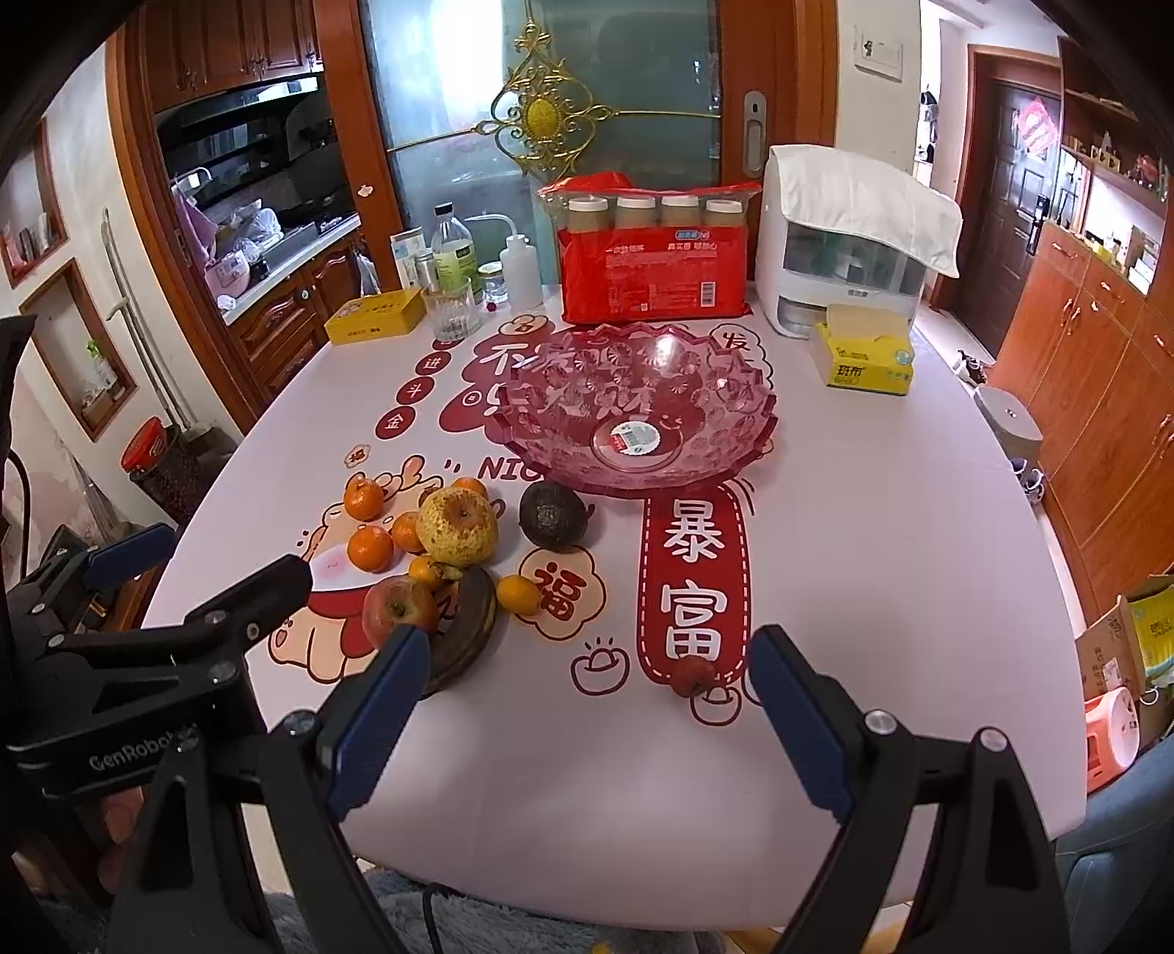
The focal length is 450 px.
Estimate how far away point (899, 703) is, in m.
0.279
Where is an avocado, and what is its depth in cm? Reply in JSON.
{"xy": [552, 514], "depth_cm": 36.9}
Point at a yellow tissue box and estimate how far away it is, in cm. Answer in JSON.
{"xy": [878, 362], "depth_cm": 48.3}
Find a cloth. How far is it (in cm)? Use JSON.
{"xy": [833, 190], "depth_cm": 40.7}
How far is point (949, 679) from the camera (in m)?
0.281
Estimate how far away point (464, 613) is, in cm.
33.9
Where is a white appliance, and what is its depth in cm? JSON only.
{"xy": [850, 230], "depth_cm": 42.3}
